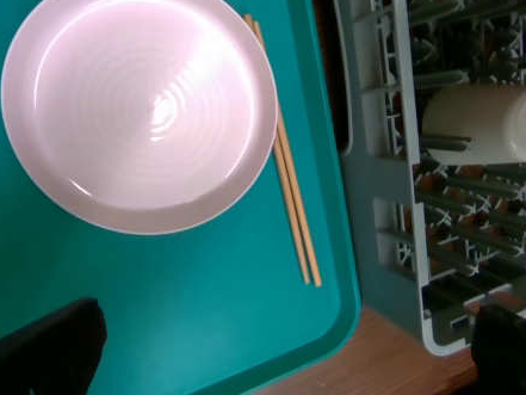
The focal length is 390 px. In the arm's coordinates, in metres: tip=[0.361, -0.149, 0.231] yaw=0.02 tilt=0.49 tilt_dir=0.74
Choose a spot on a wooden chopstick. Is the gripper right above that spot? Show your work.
Wooden chopstick: at (286, 172)
Spot straight below the gripper: (181, 185)
Gap right in the image ≈ 0.089 m
Gap up in the image ≈ 0.006 m
Image right, in the arm's axes = (cos(yaw), sin(yaw)) = (cos(0.02), sin(0.02)) = (1.000, 0.020)
Image up, in the arm's axes = (-sin(yaw), cos(yaw)) = (-0.020, 1.000)
Move = gap right · image right + gap up · image up = 0.089 · (1.000, 0.020) + 0.006 · (-0.020, 1.000) = (0.089, 0.008) m
Target = tip + move = (0.361, -0.149) + (0.089, 0.008) = (0.450, -0.141) m
Distance to move = √(0.089² + 0.008²) = 0.089 m
Lined up (within 0.02 m)? 0.089 ≥ 0.02, so no
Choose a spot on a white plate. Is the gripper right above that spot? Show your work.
White plate: at (141, 103)
Spot straight below the gripper: (181, 185)
Gap right in the image ≈ -0.028 m
Gap up in the image ≈ 0.063 m
Image right, in the arm's axes = (cos(yaw), sin(yaw)) = (cos(0.02), sin(0.02)) = (1.000, 0.020)
Image up, in the arm's axes = (-sin(yaw), cos(yaw)) = (-0.020, 1.000)
Move = gap right · image right + gap up · image up = -0.028 · (1.000, 0.020) + 0.063 · (-0.020, 1.000) = (-0.029, 0.062) m
Target = tip + move = (0.361, -0.149) + (-0.029, 0.062) = (0.332, -0.087) m
Distance to move = √((-0.029)² + 0.062²) = 0.068 m
Lined up (within 0.02 m)? 0.068 ≥ 0.02, so no
